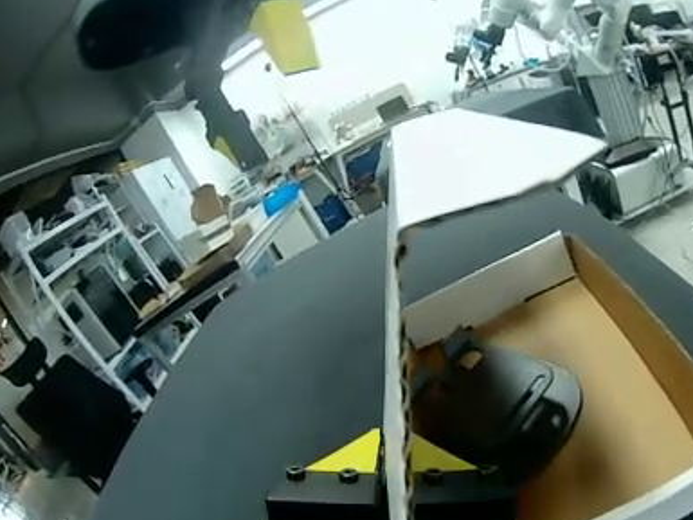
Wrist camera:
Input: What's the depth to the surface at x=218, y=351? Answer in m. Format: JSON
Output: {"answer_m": 0.582}
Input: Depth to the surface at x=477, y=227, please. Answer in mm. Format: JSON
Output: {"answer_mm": 442}
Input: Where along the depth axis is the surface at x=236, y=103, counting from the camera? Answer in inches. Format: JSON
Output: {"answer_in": 176.5}
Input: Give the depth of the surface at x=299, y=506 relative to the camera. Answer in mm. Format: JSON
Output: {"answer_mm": 66}
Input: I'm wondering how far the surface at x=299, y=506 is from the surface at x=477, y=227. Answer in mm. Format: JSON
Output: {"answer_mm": 423}
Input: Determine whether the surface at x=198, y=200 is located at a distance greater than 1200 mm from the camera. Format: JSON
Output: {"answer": true}
